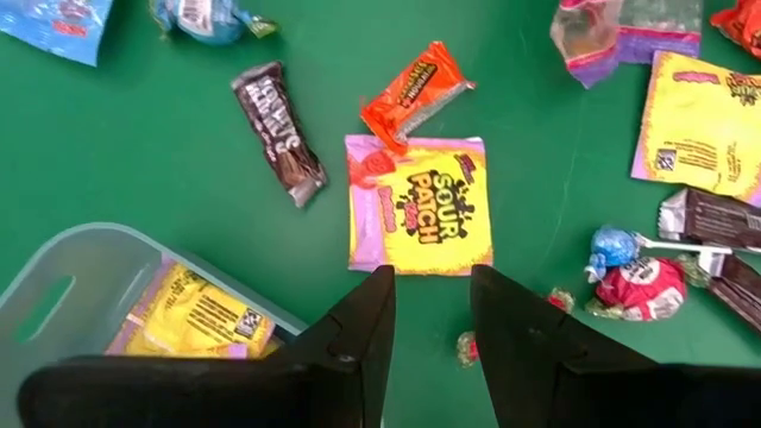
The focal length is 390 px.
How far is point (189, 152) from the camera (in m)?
0.217
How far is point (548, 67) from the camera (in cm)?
23.2
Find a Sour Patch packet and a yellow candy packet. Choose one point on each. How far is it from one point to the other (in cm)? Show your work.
Sour Patch packet: pixel (419, 201), depth: about 20.8 cm
Yellow candy packet: pixel (698, 146), depth: about 22.1 cm
Offset in the image plane: about 16.7 cm
Depth offset = 22.1 - 20.8 = 1.3 cm
Total distance = sqrt(offset in the image plane^2 + depth offset^2) = sqrt(16.7^2 + 1.3^2) = 16.8 cm
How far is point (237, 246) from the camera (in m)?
0.214
